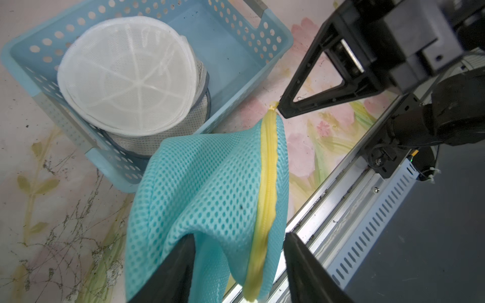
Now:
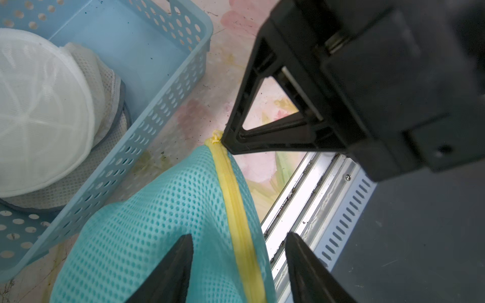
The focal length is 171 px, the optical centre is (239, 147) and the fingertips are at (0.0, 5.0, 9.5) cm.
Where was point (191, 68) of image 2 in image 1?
[269, 68]
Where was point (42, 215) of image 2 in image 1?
[137, 159]
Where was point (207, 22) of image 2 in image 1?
[289, 35]
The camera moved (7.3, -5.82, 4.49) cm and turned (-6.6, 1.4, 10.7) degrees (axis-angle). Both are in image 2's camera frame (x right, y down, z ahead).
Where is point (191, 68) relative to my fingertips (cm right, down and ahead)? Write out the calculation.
Same point in image 1: (269, 68)
Lens distortion: small
With the camera's turn undone = (269, 68) rotated by (6.6, -1.4, -10.7) degrees = (249, 39)
Shift in x = 249 - 191 = 58 px
Pixels from centre = 249 - 239 = 10 px
Depth = (focal length × move right - pixels from centre × move ahead) / shift = (171 × 7.3 - 10 × 4.49) / 58 = (1248.3 - 44.9) / 58 = 1203.4 / 58 = 20.7 cm
Right of the camera ≈ -5.8 cm
Down from the camera ≈ -9.0 cm
From the fingertips = (right, down, depth) - fingertips = (-5.8, -9.0, 20.7) - (0.0, 5.0, 9.5) = (-5.8, -14.0, 11.2) cm
Between the fingers? no
